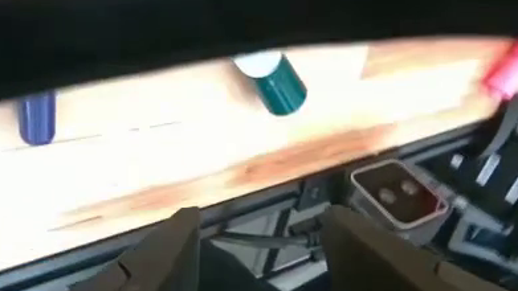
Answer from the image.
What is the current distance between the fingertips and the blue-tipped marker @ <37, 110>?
7.3 centimeters.

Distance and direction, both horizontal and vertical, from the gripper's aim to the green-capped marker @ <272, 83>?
0.7 centimeters right; 2.5 centimeters up.

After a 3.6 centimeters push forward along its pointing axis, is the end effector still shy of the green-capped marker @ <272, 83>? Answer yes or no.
Yes.

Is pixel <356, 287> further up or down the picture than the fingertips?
Down.

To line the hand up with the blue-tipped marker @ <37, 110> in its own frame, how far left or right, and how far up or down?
6.5 centimeters left; 2.5 centimeters up.

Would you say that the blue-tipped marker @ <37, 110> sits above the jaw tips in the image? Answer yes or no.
Yes.

